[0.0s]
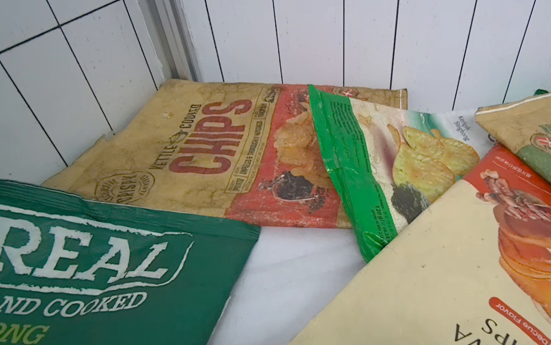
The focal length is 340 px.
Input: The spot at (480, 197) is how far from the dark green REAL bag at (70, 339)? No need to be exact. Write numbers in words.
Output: twenty-seven centimetres
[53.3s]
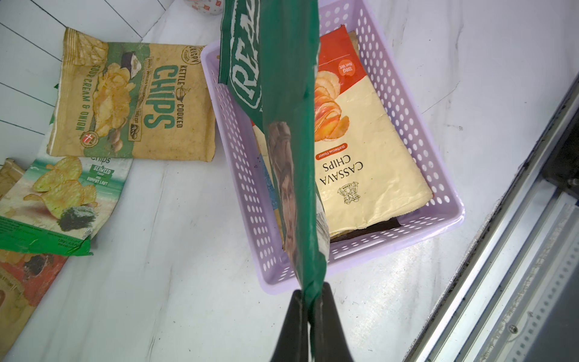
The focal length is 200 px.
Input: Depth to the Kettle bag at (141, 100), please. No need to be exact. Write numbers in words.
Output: thirty-four centimetres
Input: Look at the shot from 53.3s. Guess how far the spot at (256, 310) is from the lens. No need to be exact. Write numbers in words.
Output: thirty-one centimetres
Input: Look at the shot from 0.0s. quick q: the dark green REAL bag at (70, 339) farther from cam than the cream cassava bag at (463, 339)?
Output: yes
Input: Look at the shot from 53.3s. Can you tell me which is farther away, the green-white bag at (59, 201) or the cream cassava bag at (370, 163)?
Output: the green-white bag
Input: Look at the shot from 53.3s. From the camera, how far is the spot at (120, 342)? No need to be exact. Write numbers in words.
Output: thirty-two centimetres
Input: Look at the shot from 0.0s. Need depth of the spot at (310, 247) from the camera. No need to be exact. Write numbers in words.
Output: twenty-four centimetres
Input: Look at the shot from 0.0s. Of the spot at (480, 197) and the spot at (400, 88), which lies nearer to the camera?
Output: the spot at (480, 197)
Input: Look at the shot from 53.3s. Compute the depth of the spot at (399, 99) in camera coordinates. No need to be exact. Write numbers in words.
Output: twenty-six centimetres
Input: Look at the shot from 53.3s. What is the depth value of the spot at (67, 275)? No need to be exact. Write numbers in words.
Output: thirty-four centimetres
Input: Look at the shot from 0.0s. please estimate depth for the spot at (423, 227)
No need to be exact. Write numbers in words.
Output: twenty-one centimetres
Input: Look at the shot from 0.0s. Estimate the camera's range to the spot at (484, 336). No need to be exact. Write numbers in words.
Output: sixteen centimetres
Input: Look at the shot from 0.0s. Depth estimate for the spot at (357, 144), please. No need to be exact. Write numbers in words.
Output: twenty-nine centimetres
